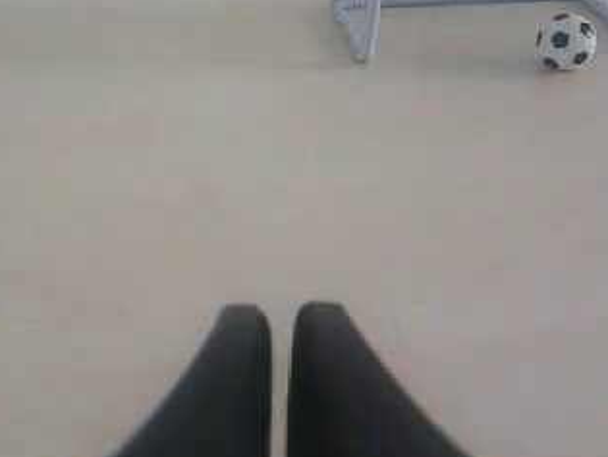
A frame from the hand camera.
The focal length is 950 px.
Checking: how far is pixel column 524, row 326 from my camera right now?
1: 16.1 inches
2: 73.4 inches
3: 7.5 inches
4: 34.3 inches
1
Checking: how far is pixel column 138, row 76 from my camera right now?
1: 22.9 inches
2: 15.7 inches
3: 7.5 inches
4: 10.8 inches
1
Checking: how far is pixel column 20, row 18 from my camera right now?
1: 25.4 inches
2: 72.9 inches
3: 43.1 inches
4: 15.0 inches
1
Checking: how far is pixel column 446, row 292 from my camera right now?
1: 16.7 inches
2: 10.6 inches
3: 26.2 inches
1
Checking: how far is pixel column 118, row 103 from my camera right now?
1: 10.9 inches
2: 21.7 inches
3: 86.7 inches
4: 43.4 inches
2
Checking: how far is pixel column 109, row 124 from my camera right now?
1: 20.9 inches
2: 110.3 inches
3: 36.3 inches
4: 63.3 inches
1
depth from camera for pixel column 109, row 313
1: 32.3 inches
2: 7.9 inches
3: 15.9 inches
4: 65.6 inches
3
